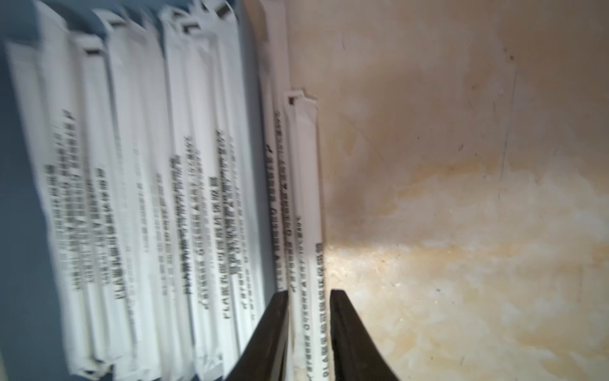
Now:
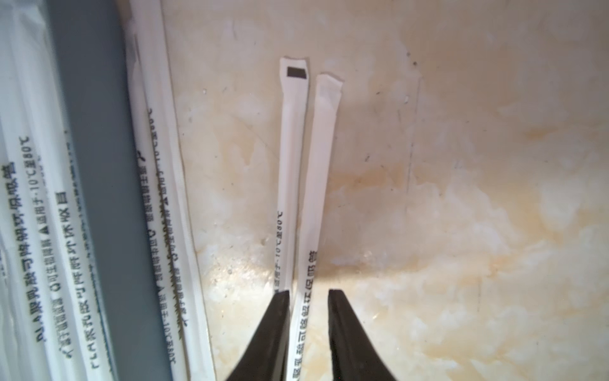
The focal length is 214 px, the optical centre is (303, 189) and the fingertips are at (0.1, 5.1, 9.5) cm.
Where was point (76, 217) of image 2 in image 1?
[221, 197]
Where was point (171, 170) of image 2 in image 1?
[290, 160]
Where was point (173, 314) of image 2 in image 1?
[285, 280]
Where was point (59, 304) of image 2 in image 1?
[202, 266]
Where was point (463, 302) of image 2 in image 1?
[561, 291]
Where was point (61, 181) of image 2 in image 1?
[214, 169]
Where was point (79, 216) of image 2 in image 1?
[223, 196]
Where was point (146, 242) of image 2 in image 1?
[268, 218]
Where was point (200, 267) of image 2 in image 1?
[308, 242]
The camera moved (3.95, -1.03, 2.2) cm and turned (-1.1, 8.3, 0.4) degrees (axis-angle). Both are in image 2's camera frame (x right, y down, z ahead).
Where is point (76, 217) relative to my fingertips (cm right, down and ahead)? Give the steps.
Same point in image 1: (221, 197)
Lens distortion: small
Without the rotation = (221, 197) rotated by (1.1, -8.3, -0.4) degrees = (183, 194)
Shift in x = 183 - 76 = 107 px
Pixels from centre = 183 - 303 = -120 px
Depth = (focal length × move right - pixels from centre × move ahead) / shift = (214 × 3.95 - (-120) × 2.2) / 107 = (845.3 - (-264)) / 107 = 1109.3 / 107 = 10.4 cm
Right of the camera = (x - centre x) × depth / focal length = (76 - 303) × 10.4 / 214 = -11.0 cm
Down from the camera = (y - centre y) × depth / focal length = (217 - 189) × 10.4 / 214 = 1.4 cm
From the fingertips = (right, down, depth) - fingertips = (-11.0, 1.4, 10.4) - (0.1, 5.1, 9.5) = (-11.1, -3.7, 0.9) cm
If I closed now, would that point be between the fingertips? no
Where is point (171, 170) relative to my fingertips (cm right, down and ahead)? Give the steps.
Same point in image 1: (290, 160)
Lens distortion: small
Without the rotation = (290, 160) rotated by (1.1, -8.3, -0.4) degrees = (258, 155)
Shift in x = 258 - 171 = 87 px
Pixels from centre = 258 - 303 = -45 px
Depth = (focal length × move right - pixels from centre × move ahead) / shift = (214 × 3.95 - (-45) × 2.2) / 87 = (845.3 - (-99)) / 87 = 944.3 / 87 = 10.9 cm
Right of the camera = (x - centre x) × depth / focal length = (171 - 303) × 10.9 / 214 = -6.7 cm
Down from the camera = (y - centre y) × depth / focal length = (170 - 189) × 10.9 / 214 = -1.0 cm
From the fingertips = (right, down, depth) - fingertips = (-6.7, -1.0, 10.9) - (0.1, 5.1, 9.5) = (-6.8, -6.1, 1.4) cm
If I closed now, would that point be between the fingertips? no
